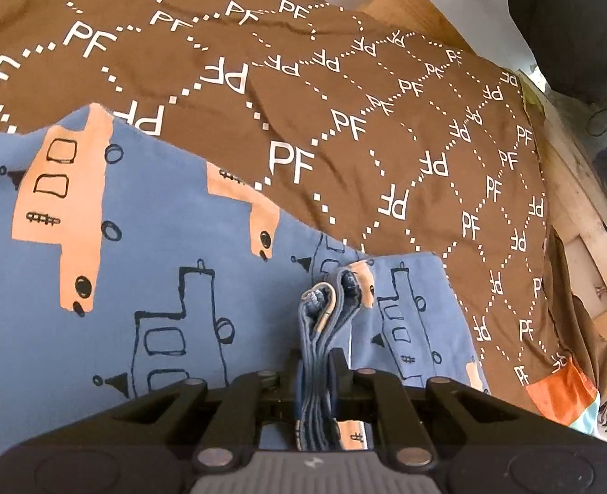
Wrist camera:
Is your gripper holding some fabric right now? Yes, it is.
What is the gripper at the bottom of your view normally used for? Grasping and holding things
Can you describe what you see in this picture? A black gripper pinches a fold of blue fabric printed with orange and outlined vehicle shapes, lying on brown fabric with white letters and dotted lines.
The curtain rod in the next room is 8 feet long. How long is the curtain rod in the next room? The curtain rod in the next room is 8 feet long.
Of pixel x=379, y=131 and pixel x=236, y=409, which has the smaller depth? Pixel x=236, y=409.
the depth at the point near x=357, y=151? 23.7 cm.
